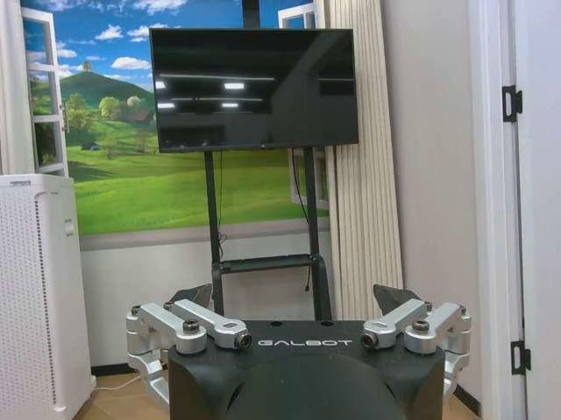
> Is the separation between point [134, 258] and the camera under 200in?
Yes.
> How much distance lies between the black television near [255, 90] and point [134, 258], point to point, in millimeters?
1091mm.
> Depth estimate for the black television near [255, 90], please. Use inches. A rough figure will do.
64in.
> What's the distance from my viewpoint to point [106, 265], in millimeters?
1836mm.
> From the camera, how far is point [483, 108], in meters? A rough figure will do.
1.21m.
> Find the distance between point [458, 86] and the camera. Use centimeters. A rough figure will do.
136cm.
